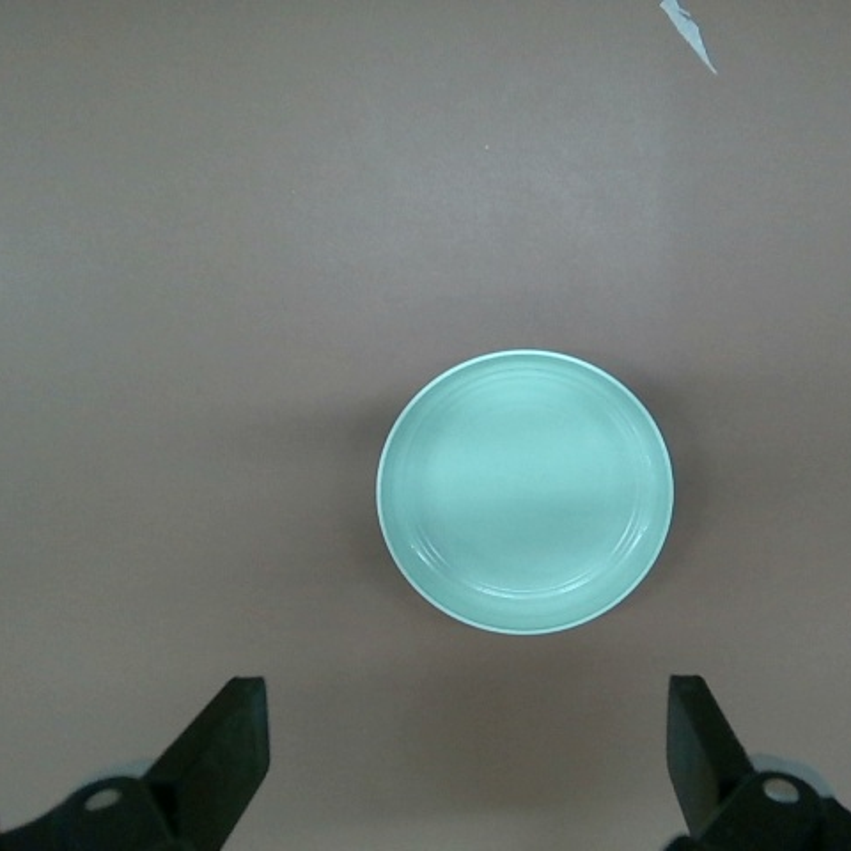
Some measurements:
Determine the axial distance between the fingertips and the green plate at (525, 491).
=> 31.5 cm
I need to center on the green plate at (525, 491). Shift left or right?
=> right
